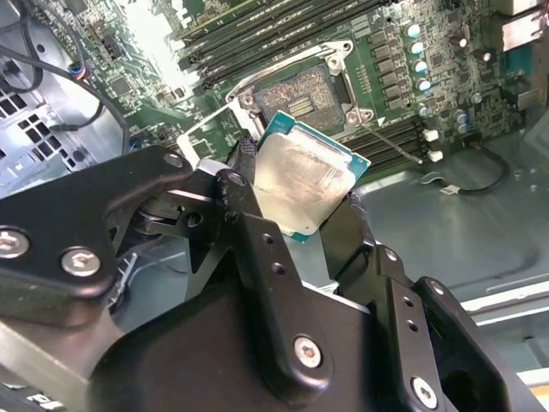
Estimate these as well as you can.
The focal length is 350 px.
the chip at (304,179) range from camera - 143 millimeters
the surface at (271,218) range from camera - 154 millimeters
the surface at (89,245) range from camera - 64 millimeters
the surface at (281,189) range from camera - 145 millimeters
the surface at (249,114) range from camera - 270 millimeters
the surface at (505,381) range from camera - 82 millimeters
